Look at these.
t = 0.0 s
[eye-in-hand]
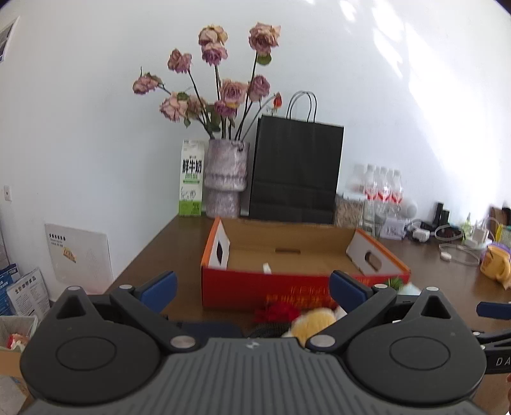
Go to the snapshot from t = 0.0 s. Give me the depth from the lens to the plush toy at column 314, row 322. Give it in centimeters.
21 cm from the camera.

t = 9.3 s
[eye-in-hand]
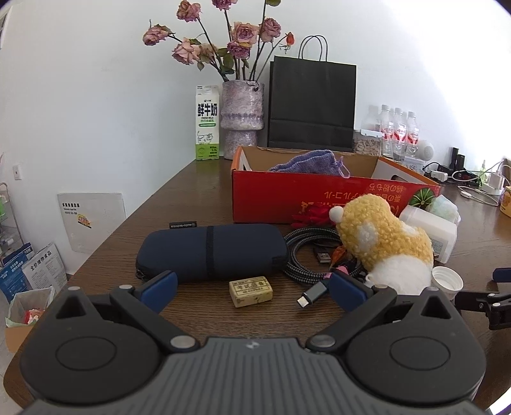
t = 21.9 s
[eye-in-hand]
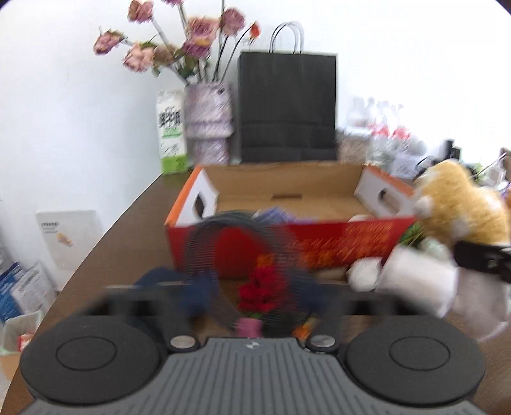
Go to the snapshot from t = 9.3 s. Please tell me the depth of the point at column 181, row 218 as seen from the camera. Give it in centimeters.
The depth is 33 cm.

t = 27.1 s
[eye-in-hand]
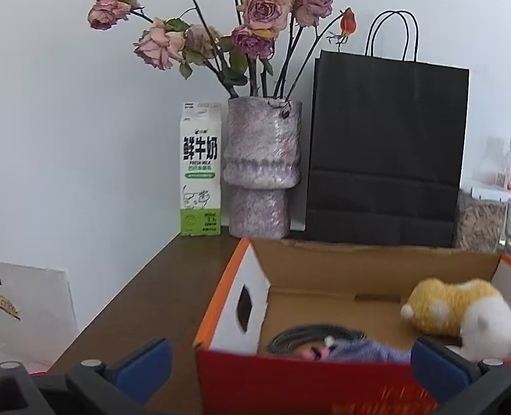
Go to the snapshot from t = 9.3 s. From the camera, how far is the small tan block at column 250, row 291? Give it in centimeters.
18 cm from the camera.

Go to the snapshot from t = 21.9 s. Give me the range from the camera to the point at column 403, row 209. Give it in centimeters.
Its depth is about 32 cm.

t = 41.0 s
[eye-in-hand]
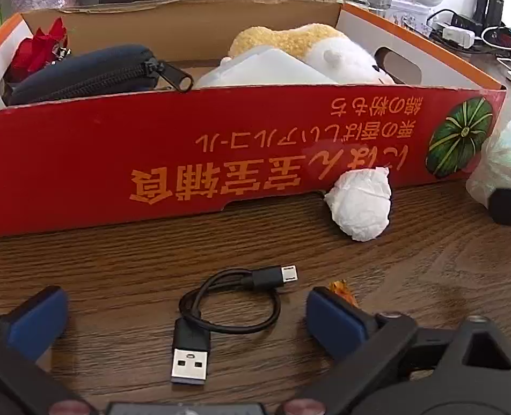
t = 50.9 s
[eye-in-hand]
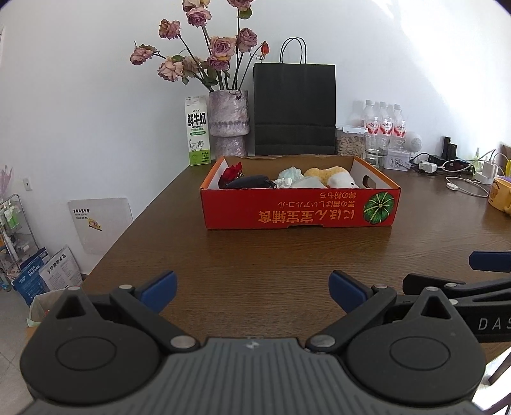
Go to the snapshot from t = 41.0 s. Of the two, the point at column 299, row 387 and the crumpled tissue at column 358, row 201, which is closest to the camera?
The closer one is the point at column 299, row 387.

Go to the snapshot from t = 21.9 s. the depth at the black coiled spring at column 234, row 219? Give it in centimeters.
The black coiled spring at column 234, row 219 sits about 15 cm away.

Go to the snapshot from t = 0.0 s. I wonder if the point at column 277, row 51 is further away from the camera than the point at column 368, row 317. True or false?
true

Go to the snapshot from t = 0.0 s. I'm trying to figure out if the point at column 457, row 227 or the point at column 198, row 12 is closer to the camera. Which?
Pretty sure it's the point at column 198, row 12.

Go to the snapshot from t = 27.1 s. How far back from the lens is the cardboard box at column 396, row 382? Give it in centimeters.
It's roughly 20 cm from the lens.

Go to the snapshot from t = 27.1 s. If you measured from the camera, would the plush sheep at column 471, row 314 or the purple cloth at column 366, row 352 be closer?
The purple cloth sits closer.

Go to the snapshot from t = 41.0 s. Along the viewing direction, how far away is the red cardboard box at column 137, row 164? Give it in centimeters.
Somewhere near 17 cm.

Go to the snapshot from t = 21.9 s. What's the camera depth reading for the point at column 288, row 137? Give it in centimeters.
I'd say 60 cm.

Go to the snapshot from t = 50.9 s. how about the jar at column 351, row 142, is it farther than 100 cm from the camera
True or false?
false

